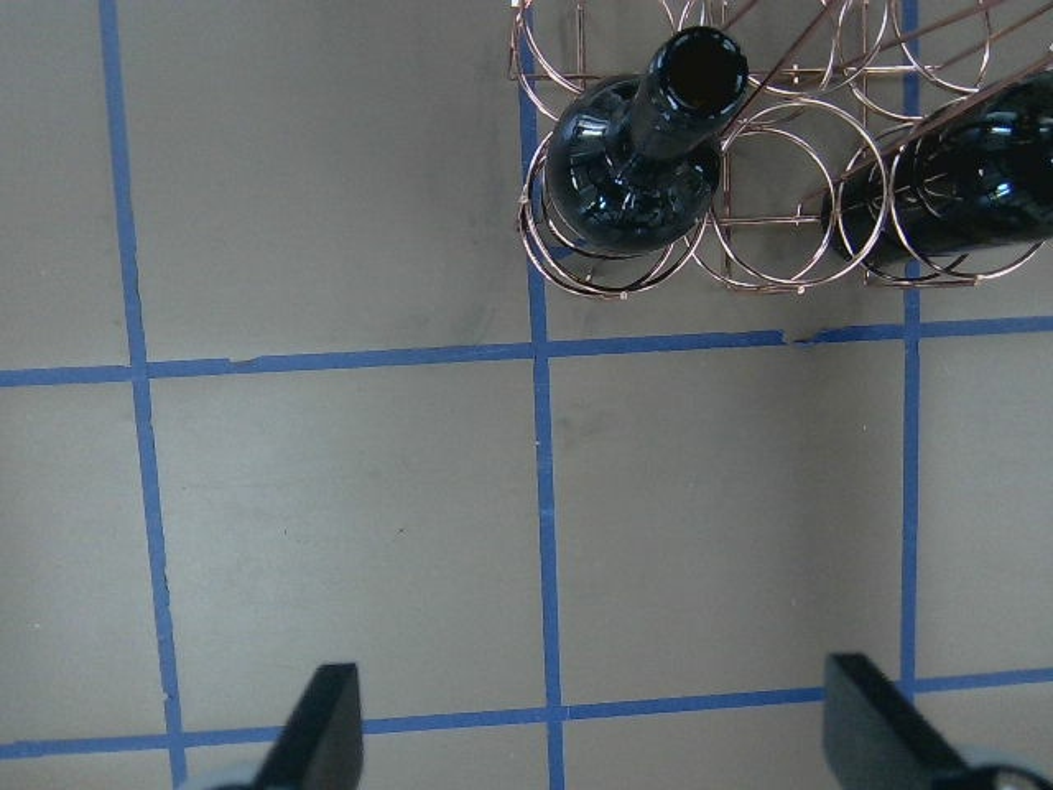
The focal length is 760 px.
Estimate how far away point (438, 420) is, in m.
0.475
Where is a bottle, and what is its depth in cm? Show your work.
Location: (634, 157)
Edges: (615, 77), (701, 218)
Size in the image = √((701 − 615)² + (218 − 77)²) = 165 px
Actual size ≈ 6.4 cm
Depth = focal length × actual size ÷ size in the image = 760 × 6.4 ÷ 165 = 29.5 cm
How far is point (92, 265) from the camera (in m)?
0.454
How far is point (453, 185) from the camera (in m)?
0.460
